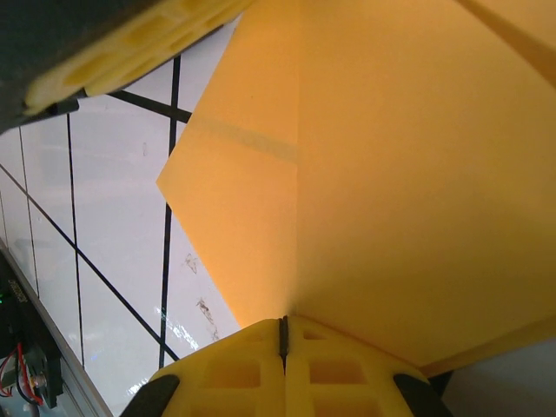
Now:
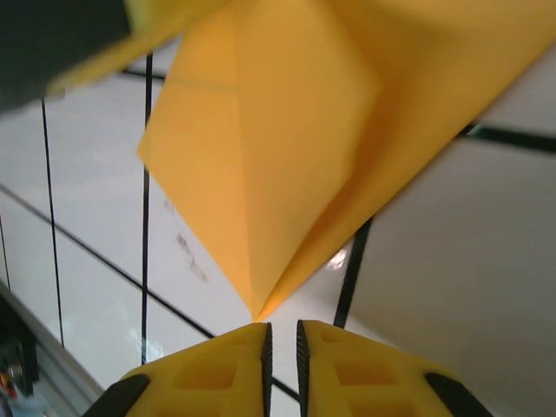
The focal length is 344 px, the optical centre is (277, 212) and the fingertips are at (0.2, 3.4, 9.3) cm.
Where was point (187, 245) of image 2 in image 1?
[209, 314]
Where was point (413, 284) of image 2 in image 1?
out of view
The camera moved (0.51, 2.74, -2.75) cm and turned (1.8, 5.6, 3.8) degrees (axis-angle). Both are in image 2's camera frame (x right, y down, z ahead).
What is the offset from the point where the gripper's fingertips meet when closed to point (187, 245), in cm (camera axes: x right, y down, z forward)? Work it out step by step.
Match in image 1: (209, 314)
Lens distortion: small
Without the rotation = (209, 314) rotated by (-1.8, -5.6, -3.8) degrees = (180, 334)
Shift in y = 334 - 245 = 89 px
Pixels from centre = 334 - 212 = 122 px
Depth = (focal length * move down - pixels from centre * move ahead) / shift = (344 * 2.74 - 122 * (-2.75)) / 89 = (942.56 - (-335.5)) / 89 = 1278.06 / 89 = 14.4 cm
Right of the camera = (x - centre x) * depth / focal length = (187 - 277) * 14.4 / 344 = -3.8 cm
Down from the camera = (y - centre y) * depth / focal length = (245 - 212) * 14.4 / 344 = 1.4 cm
Offset = (right, down, depth) - fingertips = (-3.8, 1.4, 14.4) - (0.2, 3.4, 9.3) = (-4.0, -2.0, 5.1) cm
Would the fingertips close on that exact spot? no
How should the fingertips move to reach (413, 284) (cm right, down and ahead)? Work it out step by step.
Match in image 1: out of view, so can't triangulate
Depth by eye ≈ 9.1 cm
Right of the camera = (x - centre x) * depth / focal length = (413 - 277) * 9.1 / 344 = 3.6 cm
Down from the camera = (y - centre y) * depth / focal length = (284 - 212) * 9.1 / 344 = 1.9 cm
Offset = (right, down, depth) - fingertips = (3.6, 1.9, 9.1) - (0.2, 3.4, 9.3) = (3.4, -1.5, -0.2) cm
Would the fingertips close on that exact spot? maybe
